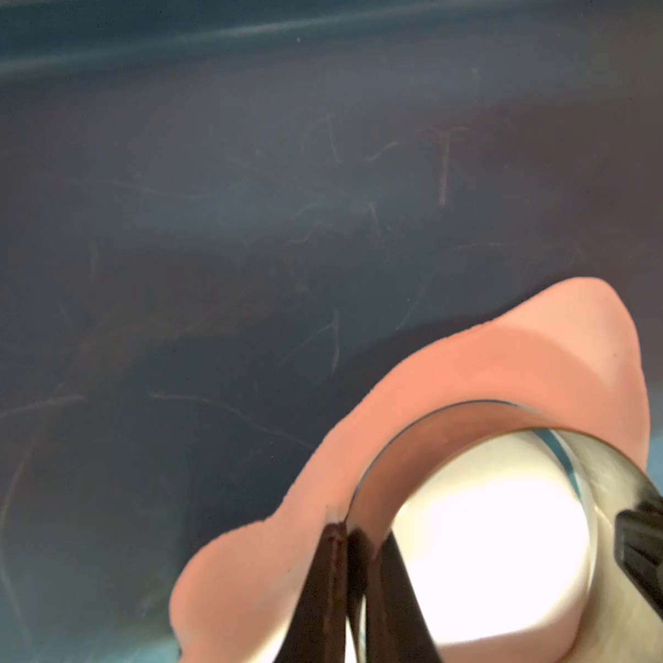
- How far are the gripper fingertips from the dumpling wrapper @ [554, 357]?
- Close to 0.078 m.
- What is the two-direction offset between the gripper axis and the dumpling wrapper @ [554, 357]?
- Move 0.062 m right and 0.028 m up.
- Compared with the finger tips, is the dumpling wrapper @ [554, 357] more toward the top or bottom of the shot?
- The dumpling wrapper @ [554, 357] is closer to the top edge than the finger tips.
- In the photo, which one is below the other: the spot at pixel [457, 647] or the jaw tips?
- The spot at pixel [457, 647] appears below the jaw tips in the photo.
